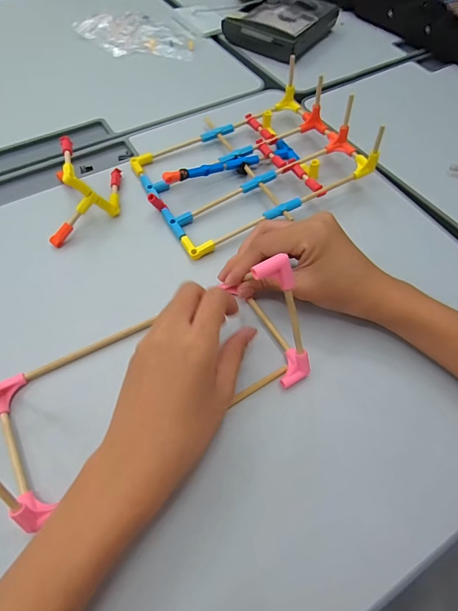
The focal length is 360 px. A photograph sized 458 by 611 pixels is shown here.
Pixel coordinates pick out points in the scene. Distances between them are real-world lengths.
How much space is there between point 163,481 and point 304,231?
19.4 cm

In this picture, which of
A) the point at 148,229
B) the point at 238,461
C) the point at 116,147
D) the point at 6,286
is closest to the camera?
the point at 238,461

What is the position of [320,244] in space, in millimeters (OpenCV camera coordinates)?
(68, -46, 272)

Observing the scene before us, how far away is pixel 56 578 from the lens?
0.585 feet

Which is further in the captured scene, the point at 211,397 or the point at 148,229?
the point at 148,229

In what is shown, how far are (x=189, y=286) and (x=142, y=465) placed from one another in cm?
11.8

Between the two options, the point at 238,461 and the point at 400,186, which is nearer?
the point at 238,461

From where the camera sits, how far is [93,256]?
35.6cm

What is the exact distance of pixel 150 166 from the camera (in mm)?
413

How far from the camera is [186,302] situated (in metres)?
0.247

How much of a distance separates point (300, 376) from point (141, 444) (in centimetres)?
13.3

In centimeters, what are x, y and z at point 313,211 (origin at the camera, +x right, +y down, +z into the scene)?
(9.0, -10.0, 38.9)

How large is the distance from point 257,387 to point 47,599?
0.174m

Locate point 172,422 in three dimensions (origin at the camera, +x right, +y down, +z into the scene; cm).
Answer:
(-3.2, 6.6, 20.7)

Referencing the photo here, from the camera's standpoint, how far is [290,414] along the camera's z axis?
27.8 cm

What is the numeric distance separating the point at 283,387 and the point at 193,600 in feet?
0.486

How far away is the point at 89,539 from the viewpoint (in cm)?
18.5

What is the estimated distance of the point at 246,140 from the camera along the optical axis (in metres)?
0.455

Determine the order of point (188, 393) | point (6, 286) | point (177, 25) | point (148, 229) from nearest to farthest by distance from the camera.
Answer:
point (188, 393), point (6, 286), point (148, 229), point (177, 25)

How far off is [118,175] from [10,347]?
204 mm

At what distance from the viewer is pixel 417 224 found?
38.6 cm

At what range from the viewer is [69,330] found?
33.8 centimetres

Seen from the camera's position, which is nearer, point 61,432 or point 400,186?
point 61,432
